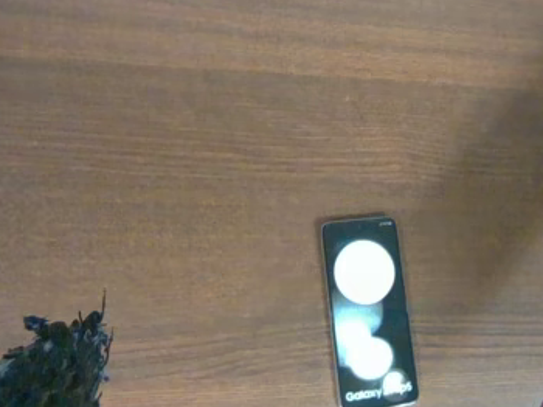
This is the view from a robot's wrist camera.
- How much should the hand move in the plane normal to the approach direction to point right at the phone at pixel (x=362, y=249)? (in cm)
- The alignment correction needed for the phone at pixel (x=362, y=249) in the tool frame is 1.4 centimeters right and 18.7 centimeters down.
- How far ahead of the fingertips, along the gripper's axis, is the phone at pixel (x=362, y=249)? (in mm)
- 317 millimeters more.
